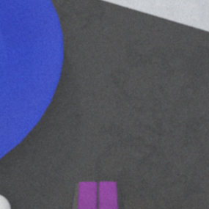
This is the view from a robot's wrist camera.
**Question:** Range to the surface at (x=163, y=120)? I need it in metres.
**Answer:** The z-distance from the camera to the surface at (x=163, y=120) is 0.308 m.

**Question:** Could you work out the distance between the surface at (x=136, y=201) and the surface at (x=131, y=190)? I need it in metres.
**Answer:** The 3D distance between the surface at (x=136, y=201) and the surface at (x=131, y=190) comes to 0.009 m.

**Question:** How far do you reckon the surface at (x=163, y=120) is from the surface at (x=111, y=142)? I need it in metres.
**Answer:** Going straight from the surface at (x=163, y=120) to the surface at (x=111, y=142) covers 0.051 m.

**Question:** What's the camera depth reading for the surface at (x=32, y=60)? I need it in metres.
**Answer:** The surface at (x=32, y=60) sits 0.300 m from the camera.

